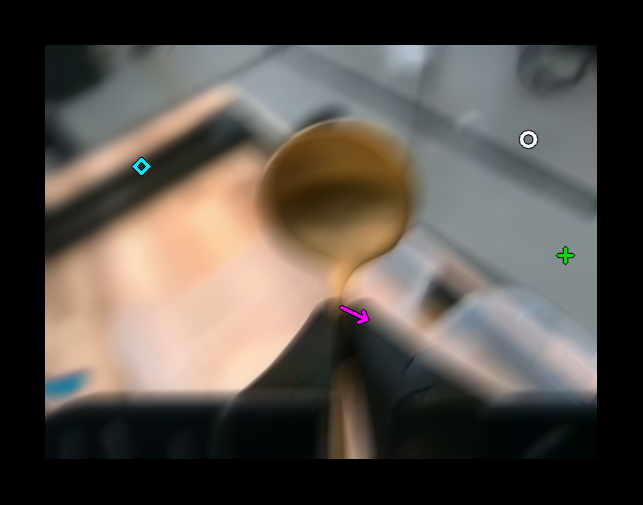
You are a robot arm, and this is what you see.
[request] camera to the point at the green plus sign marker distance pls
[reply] 121.8 cm.
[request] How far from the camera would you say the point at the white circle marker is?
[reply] 156.4 cm.
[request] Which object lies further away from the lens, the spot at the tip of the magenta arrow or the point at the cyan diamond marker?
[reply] The point at the cyan diamond marker.
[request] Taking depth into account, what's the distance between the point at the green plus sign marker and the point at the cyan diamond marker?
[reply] 126.8 cm.
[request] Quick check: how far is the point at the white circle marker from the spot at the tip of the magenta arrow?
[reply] 176.4 cm.
